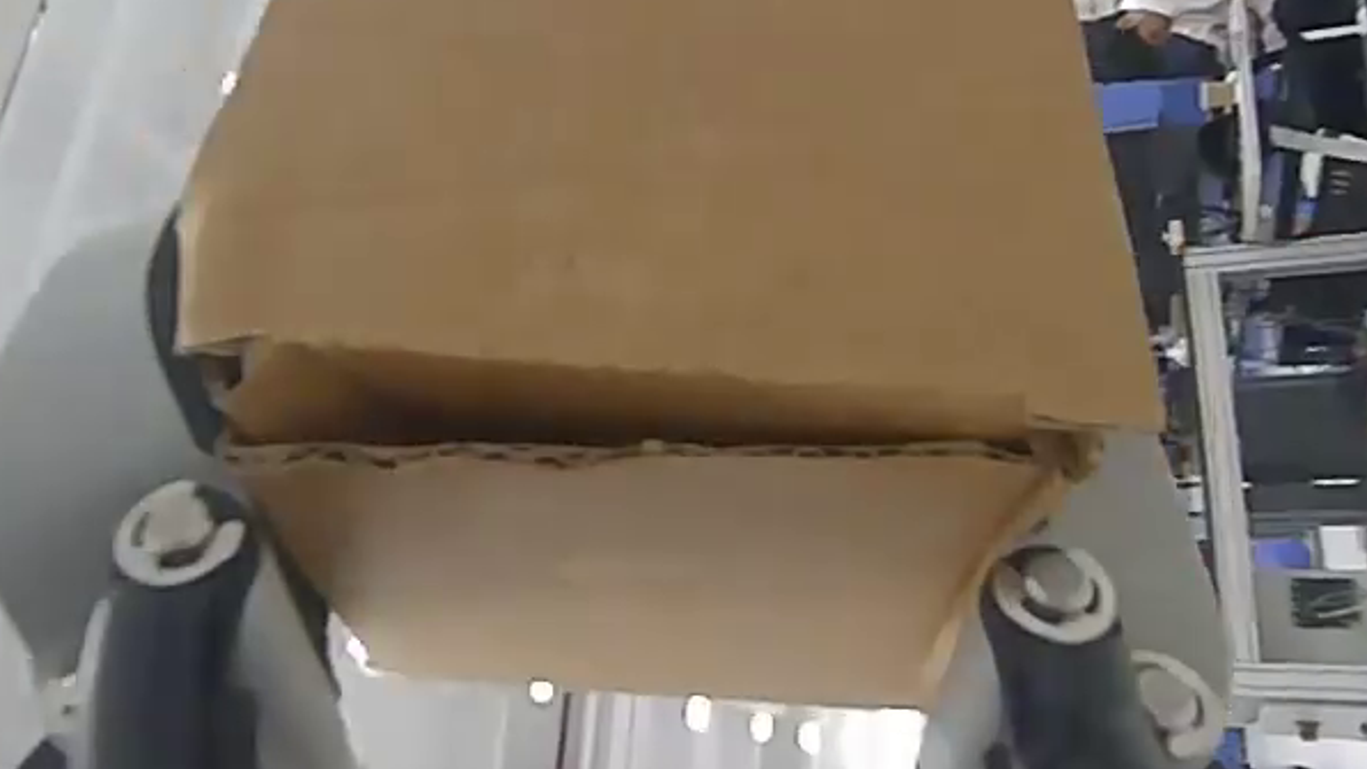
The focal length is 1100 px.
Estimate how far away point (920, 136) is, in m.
0.097
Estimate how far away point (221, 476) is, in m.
0.091
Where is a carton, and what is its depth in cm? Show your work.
Pixel: (664, 230)
Opposite edges: (178, 242), (1132, 273)
Apparent size = sqrt((1132 - 178)^2 + (273 - 242)^2) = 955 px
True size ≈ 7.8 cm
Depth = focal length * true size / apparent size = 1100 * 7.8 / 955 = 9.0 cm
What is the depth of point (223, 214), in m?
0.089
